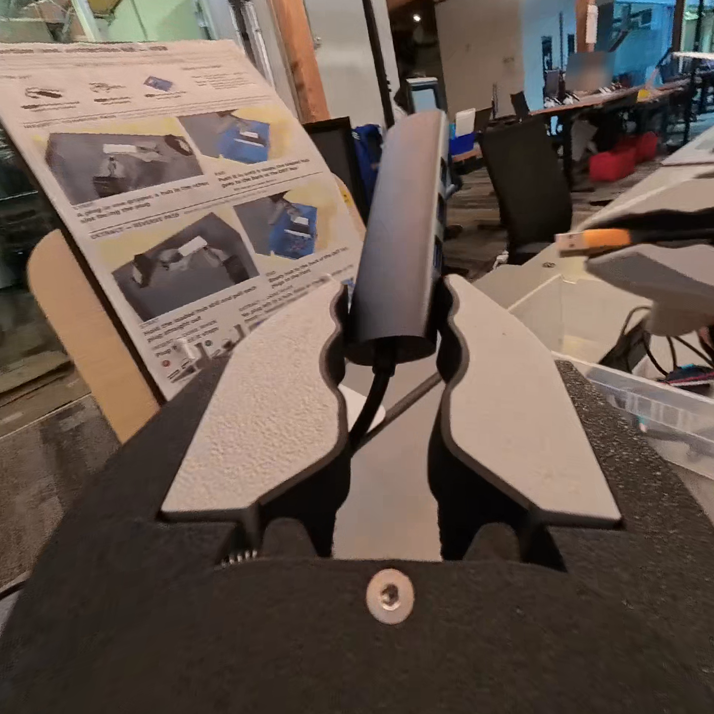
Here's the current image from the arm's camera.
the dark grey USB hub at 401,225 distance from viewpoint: 12.9 centimetres
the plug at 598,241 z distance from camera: 17.1 centimetres
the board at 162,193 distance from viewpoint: 41.0 centimetres
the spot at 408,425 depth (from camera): 56.0 centimetres
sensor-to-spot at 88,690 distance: 4.9 centimetres
